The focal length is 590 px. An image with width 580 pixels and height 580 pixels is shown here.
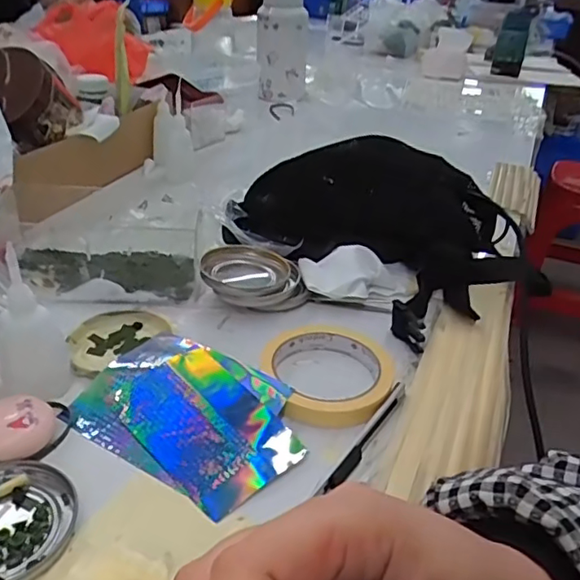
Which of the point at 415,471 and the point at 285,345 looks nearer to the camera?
the point at 415,471

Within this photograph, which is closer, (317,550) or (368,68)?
(317,550)

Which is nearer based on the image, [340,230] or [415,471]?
[415,471]

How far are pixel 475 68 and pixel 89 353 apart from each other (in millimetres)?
1705

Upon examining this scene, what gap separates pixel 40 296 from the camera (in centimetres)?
51.4

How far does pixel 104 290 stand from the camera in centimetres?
50.6

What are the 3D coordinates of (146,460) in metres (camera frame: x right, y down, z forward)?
(-0.089, 0.106, 0.362)

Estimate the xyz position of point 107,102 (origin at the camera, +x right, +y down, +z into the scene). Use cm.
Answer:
(-21.7, -22.4, 69.7)

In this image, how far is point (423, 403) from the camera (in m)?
0.409

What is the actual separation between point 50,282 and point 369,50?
1625 mm

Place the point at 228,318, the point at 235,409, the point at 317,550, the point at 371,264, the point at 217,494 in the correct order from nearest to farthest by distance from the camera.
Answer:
the point at 317,550
the point at 217,494
the point at 235,409
the point at 228,318
the point at 371,264

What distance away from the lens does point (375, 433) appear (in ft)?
1.286

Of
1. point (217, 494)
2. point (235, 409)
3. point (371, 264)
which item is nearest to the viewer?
point (217, 494)

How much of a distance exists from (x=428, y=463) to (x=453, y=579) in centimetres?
20.9

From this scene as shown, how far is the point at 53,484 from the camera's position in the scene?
0.342 m

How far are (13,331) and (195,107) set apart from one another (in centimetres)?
59.7

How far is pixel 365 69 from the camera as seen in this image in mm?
1823

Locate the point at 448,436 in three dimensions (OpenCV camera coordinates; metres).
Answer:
(0.105, 0.097, 0.387)

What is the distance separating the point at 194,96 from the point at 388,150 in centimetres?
38.7

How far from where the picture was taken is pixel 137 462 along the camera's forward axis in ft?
1.188

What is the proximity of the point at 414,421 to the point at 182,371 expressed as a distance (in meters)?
0.163

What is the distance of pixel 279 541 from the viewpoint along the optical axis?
5.74 inches

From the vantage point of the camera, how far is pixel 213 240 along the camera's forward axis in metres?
0.626
